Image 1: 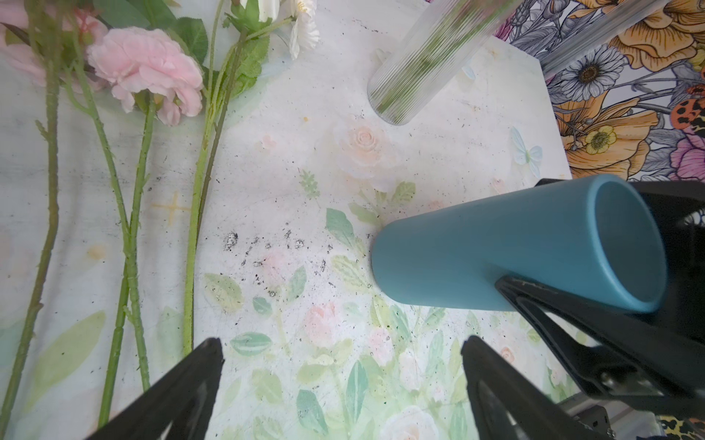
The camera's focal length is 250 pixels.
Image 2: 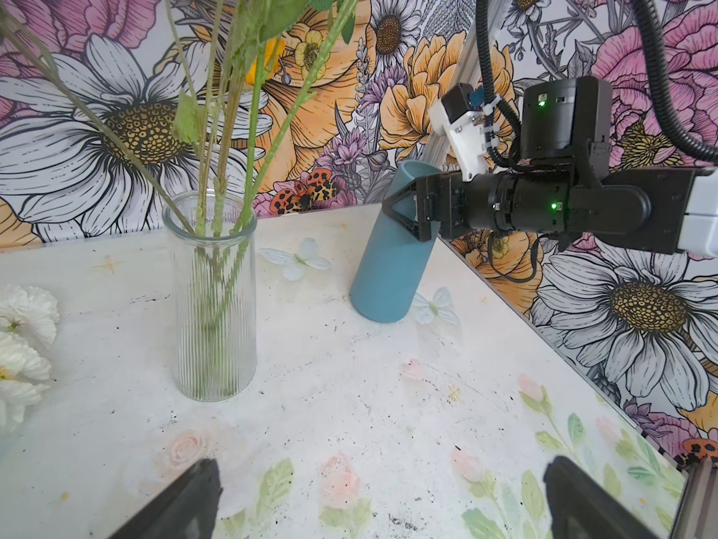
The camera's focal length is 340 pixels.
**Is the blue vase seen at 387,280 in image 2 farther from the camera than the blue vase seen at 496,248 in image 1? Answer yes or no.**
yes

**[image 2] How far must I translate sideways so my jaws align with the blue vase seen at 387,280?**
1.0 cm right

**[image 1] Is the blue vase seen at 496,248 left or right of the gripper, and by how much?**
10.6 cm right

